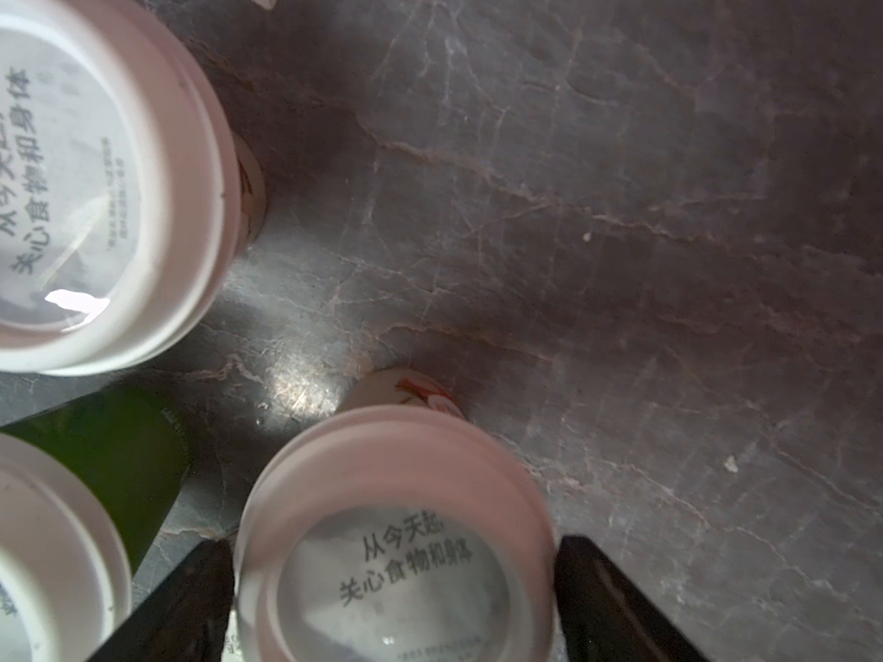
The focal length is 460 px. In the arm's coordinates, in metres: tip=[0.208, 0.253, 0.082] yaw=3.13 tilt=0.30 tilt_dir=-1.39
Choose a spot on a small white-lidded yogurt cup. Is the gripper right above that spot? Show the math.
Small white-lidded yogurt cup: pixel (35, 194)
Where the gripper would land: (402, 420)
Error right in the image ~ -0.073 m
Error up in the image ~ 0.071 m
Image right, in the arm's axes = (cos(yaw), sin(yaw)) = (cos(3.13), sin(3.13)) = (-1.000, 0.012)
Image up, in the arm's axes = (-sin(yaw), cos(yaw)) = (-0.012, -1.000)
Move = error right * image right + error up * image up = -0.073 * (-1.000, 0.012) + 0.071 * (-0.012, -1.000) = (0.072, -0.072) m
New position = tip + move = (0.208, 0.253) + (0.072, -0.072) = (0.280, 0.181) m
Distance to move = sqrt(0.072**2 + (-0.072)**2) = 0.102 m
Lined up (within 0.02 m)? 0.102 >= 0.02, so no
